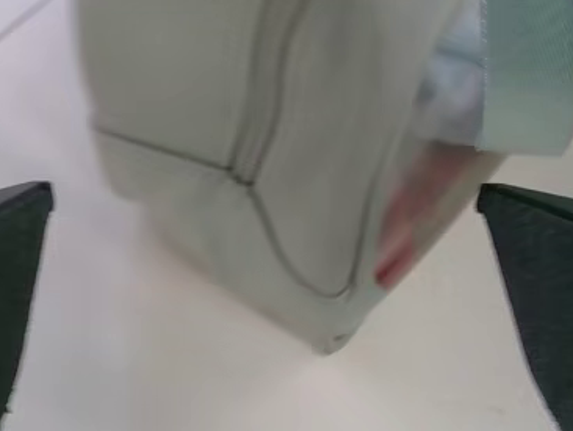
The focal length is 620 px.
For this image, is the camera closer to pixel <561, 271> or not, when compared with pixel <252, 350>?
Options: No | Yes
Yes

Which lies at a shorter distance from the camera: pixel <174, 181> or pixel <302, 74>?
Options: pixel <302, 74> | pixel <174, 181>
pixel <302, 74>

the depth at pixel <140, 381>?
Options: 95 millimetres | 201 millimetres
201 millimetres

